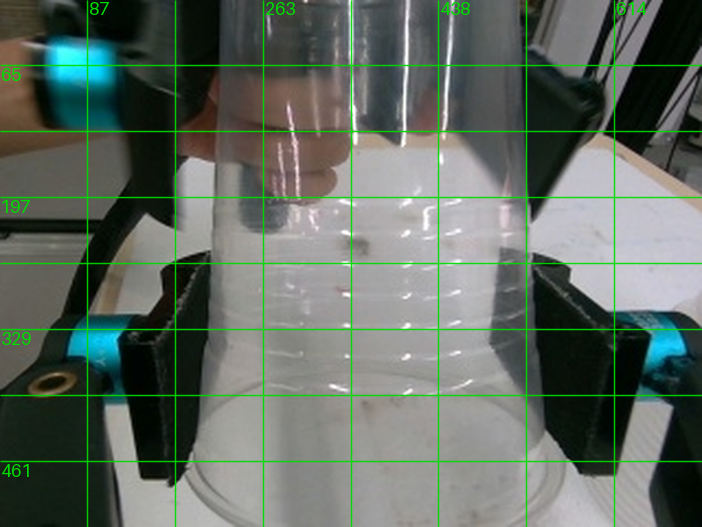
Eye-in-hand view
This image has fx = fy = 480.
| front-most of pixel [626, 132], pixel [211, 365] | pixel [211, 365] |
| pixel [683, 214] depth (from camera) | 461 mm |
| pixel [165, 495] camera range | 202 mm |
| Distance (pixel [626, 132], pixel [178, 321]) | 1535 mm |
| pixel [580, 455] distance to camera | 84 mm |
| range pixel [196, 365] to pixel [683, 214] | 505 mm |
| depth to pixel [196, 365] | 84 mm |
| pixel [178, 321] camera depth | 77 mm |
